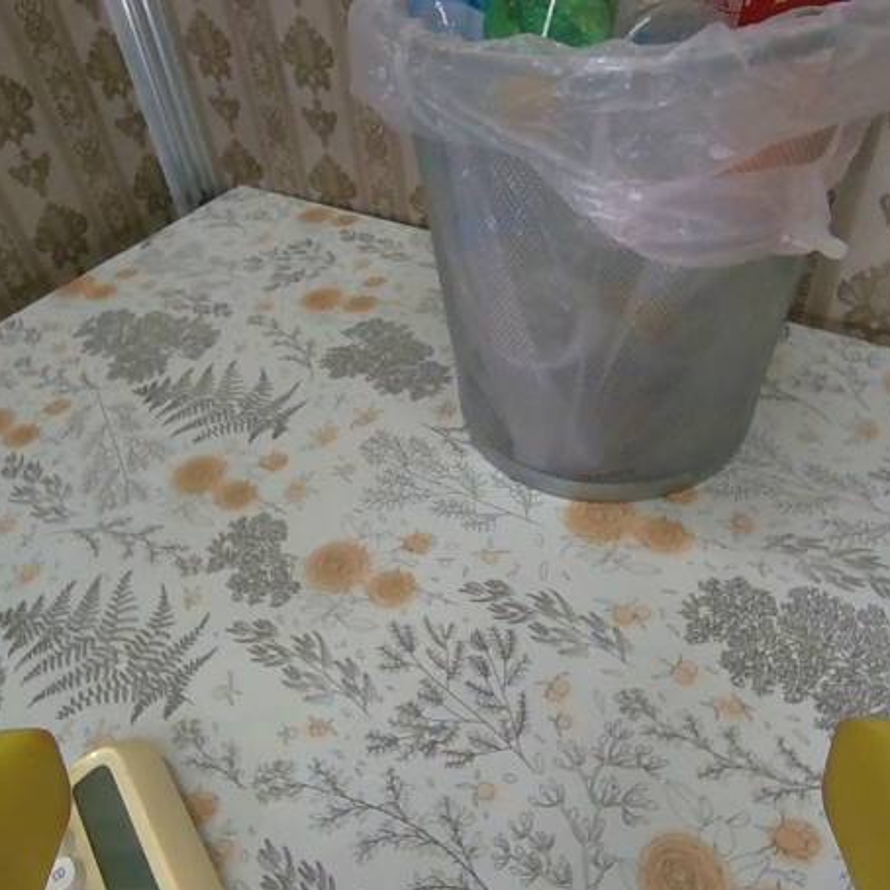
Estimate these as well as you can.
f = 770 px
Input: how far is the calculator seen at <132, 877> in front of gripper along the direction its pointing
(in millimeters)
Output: 164 mm.
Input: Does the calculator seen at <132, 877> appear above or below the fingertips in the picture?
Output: Below.
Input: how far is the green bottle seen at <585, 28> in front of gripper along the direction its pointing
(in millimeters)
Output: 347 mm.
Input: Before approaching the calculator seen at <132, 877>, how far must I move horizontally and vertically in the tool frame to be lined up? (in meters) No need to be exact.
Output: 0.14 m left; 0.24 m down.
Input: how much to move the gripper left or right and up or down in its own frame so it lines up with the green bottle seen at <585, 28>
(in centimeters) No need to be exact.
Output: 7 cm right; 11 cm up.
